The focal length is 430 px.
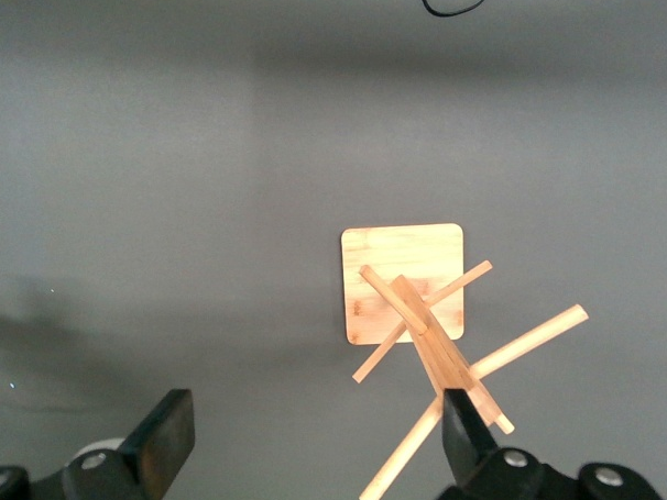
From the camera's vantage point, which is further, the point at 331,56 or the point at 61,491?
the point at 331,56

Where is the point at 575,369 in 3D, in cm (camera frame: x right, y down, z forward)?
(34.4, 17.1, 59.7)

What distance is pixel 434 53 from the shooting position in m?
0.545

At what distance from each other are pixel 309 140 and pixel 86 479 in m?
0.504

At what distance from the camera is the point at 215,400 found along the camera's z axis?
61.0cm

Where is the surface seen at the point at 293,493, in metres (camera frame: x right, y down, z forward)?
(-0.060, 0.364, 0.627)

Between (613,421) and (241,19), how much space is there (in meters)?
0.758

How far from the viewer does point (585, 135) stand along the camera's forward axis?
0.555 meters

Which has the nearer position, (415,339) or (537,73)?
(415,339)

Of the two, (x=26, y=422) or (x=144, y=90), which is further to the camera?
(x=26, y=422)

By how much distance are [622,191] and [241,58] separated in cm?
53.4

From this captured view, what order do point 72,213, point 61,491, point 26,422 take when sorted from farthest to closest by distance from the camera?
point 26,422, point 72,213, point 61,491

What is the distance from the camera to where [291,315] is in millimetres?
592

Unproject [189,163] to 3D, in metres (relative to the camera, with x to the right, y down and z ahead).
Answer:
(-0.191, -0.115, 0.567)

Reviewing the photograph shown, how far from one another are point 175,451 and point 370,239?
44.7cm

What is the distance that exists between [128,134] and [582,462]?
0.792 metres

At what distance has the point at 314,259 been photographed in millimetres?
582

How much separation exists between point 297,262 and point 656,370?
1.749 feet

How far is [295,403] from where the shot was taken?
609 millimetres

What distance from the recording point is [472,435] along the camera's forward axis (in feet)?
0.382

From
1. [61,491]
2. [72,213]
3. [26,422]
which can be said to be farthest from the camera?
[26,422]

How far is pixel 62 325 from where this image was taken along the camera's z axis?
0.599 metres

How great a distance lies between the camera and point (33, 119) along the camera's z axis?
1.846 feet
